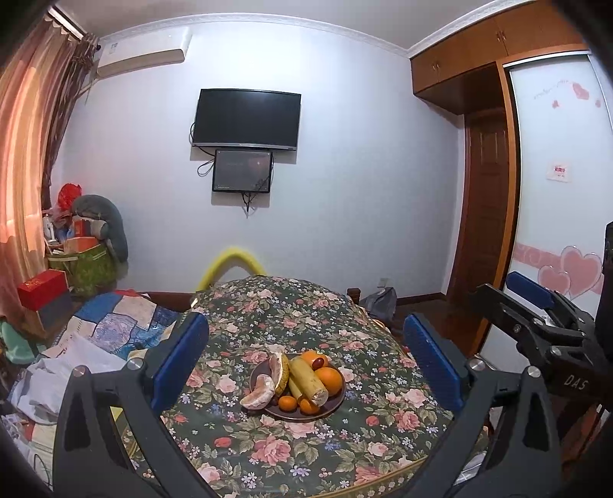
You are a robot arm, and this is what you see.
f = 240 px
1. What is the direct line distance between the fruit @ x=306, y=377 and pixel x=304, y=163? Round it. Answer in a sentence.
They're about 1.5 m apart.
2. How far into the scene is the fruit @ x=306, y=377, counting from the camera? Round it. Tell me briefly.
About 0.4 m.
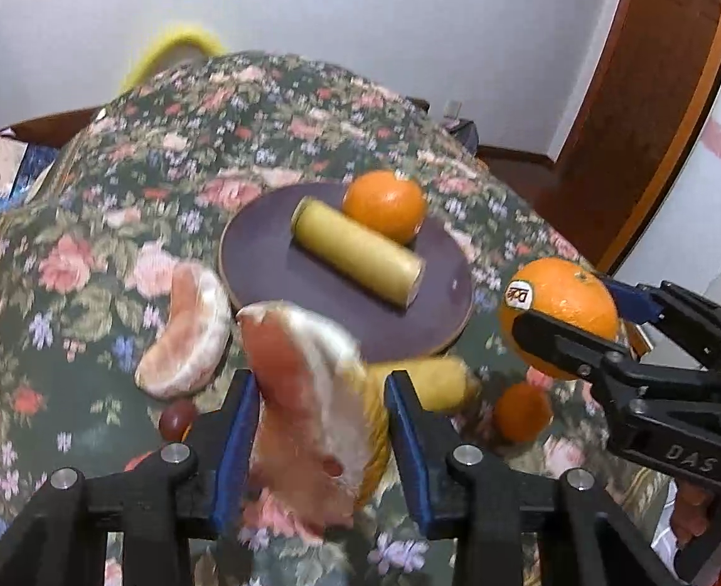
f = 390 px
3. What is the direct line distance between the dark purple plate @ x=273, y=262 and the pomelo wedge @ x=308, y=400? Round it. Answer in a sentence.
They're about 0.2 m apart.
4. How far into the scene is pixel x=621, y=384, counting from the camera? Round it. Tell me briefly.
About 0.1 m.
